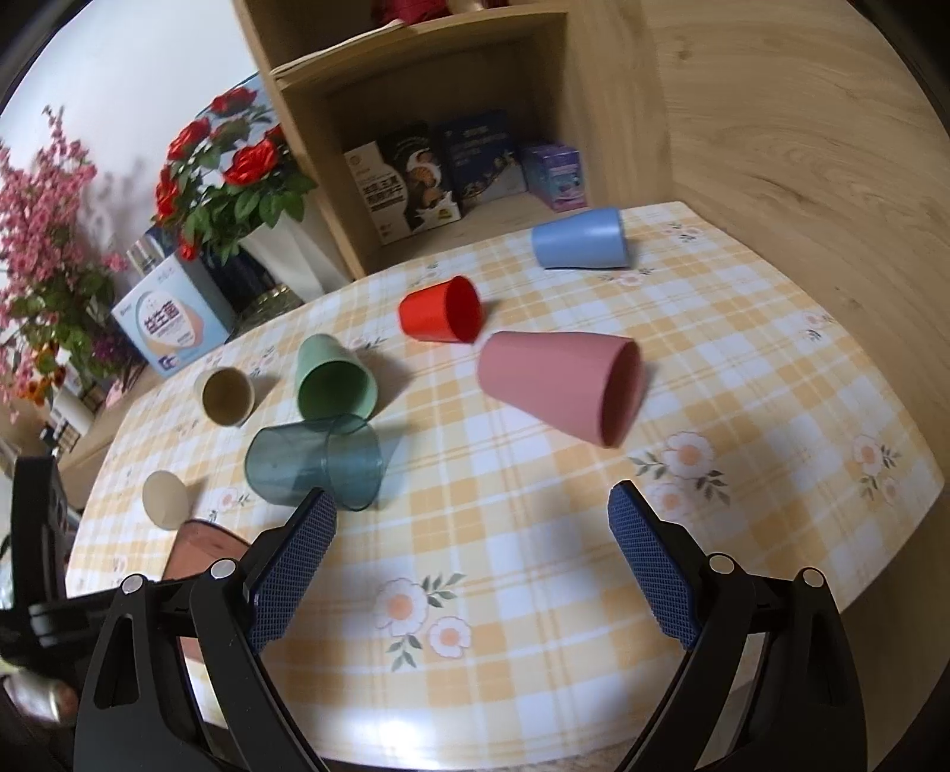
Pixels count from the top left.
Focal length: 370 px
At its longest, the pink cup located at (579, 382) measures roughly 12.0 centimetres.
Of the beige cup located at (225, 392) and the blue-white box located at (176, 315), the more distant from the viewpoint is the blue-white box.
